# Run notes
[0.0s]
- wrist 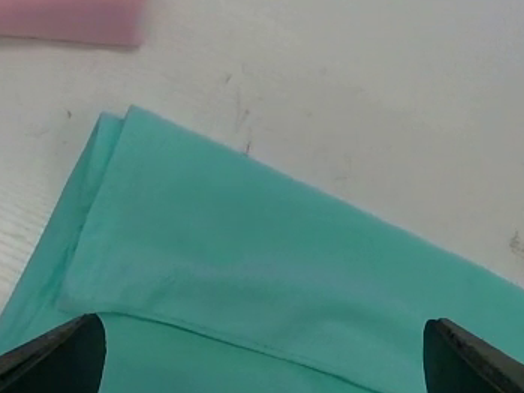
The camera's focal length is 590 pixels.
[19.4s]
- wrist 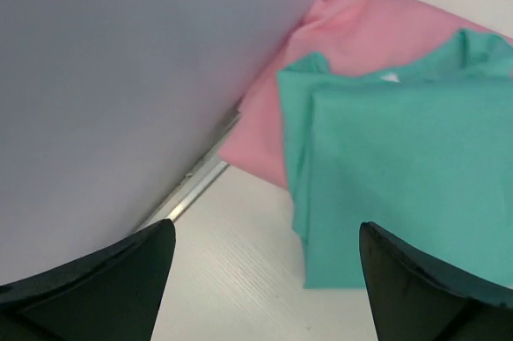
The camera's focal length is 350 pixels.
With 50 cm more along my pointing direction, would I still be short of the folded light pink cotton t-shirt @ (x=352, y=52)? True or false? False
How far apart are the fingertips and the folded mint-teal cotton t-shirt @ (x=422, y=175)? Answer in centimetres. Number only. 21.7
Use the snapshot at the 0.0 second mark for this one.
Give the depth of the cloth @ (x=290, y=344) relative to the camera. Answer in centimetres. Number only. 33.3
